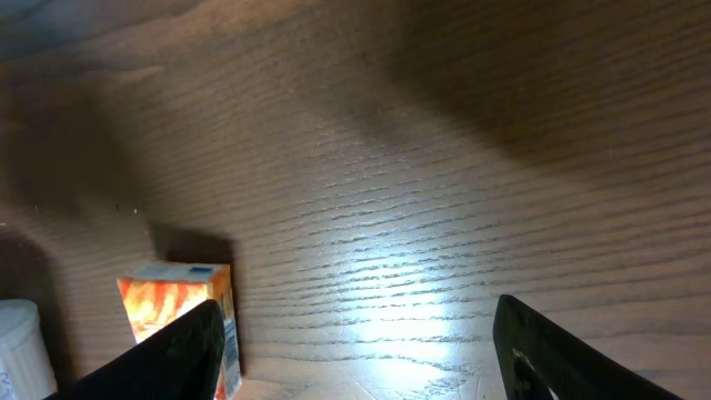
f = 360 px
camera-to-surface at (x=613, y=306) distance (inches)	6
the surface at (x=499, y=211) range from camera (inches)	6
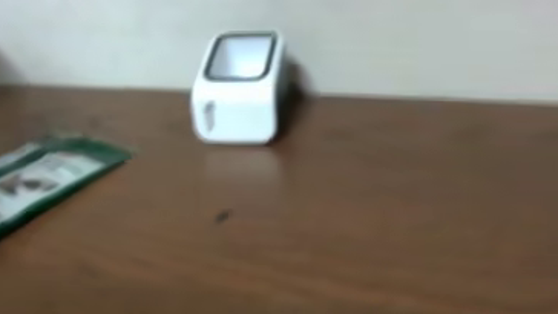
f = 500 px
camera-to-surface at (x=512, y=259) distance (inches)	13
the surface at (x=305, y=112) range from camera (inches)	23
